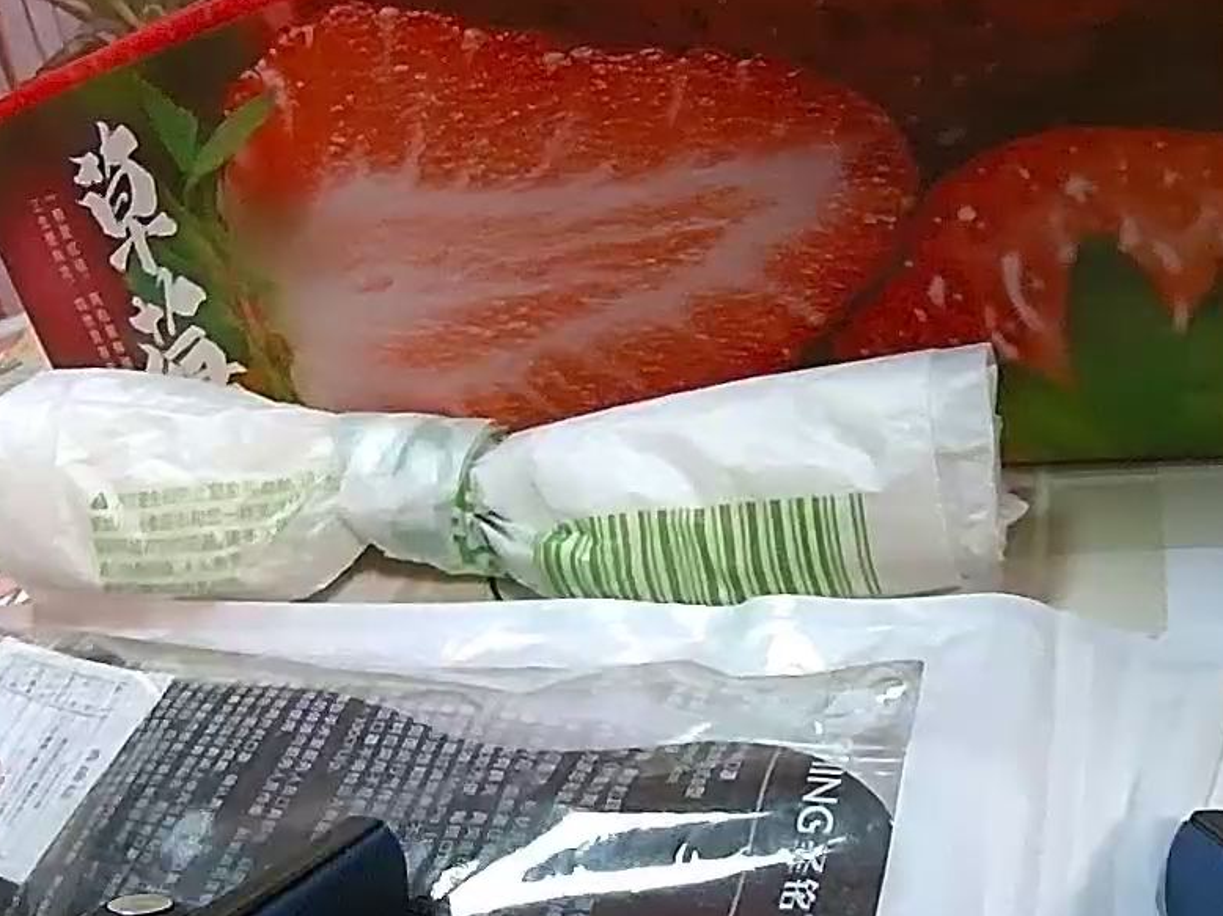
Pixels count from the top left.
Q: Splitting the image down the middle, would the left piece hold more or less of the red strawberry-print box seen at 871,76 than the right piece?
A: less
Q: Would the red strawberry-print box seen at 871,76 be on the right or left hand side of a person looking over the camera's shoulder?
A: right
